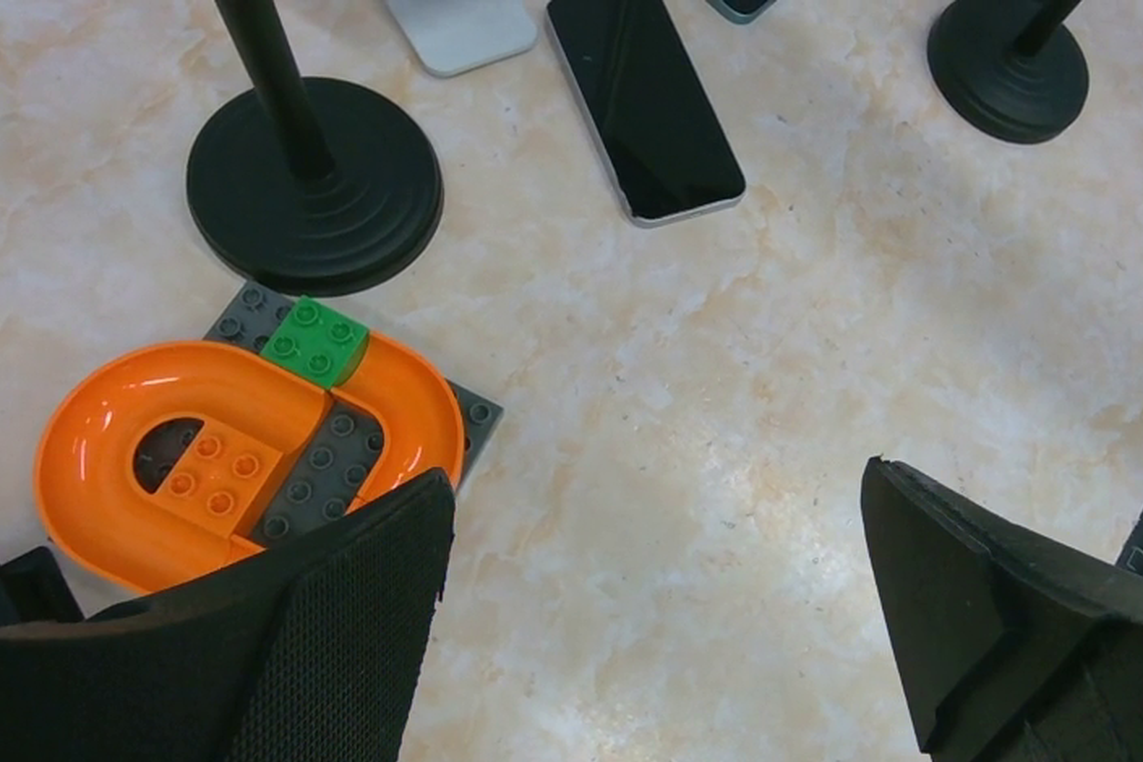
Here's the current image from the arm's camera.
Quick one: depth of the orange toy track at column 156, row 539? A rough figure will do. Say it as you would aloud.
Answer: twenty-six centimetres
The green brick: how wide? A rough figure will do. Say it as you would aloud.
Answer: four centimetres
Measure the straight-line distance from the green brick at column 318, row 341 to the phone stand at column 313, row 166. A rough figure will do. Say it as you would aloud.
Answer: eight centimetres
